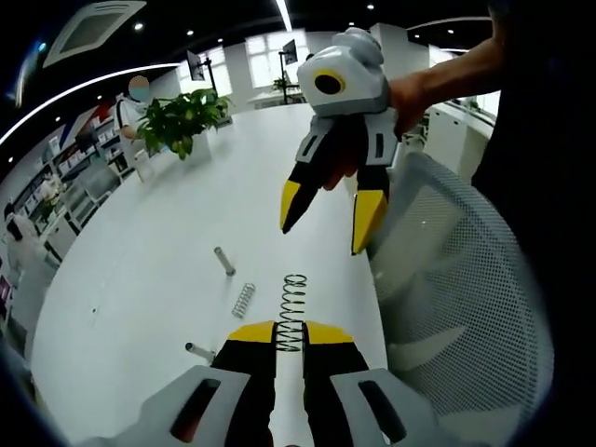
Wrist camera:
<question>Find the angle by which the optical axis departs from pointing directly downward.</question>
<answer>roughly 48°</answer>
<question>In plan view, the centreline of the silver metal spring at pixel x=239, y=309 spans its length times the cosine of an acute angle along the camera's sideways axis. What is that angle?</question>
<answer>roughly 71°</answer>
